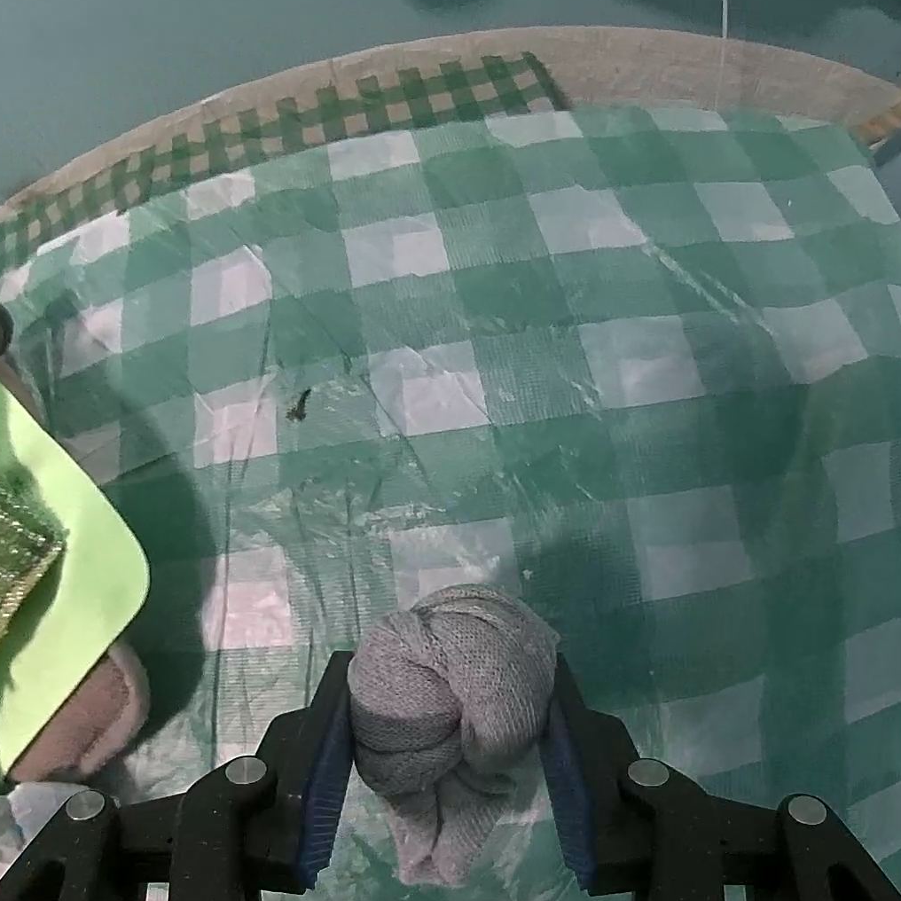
- Of the light green sheet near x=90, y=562 and the rolled grey sock, which is a longer way from the camera?
- It's the light green sheet.
- How far should the jaws open to grab the rolled grey sock?
- It measures about 38 mm.
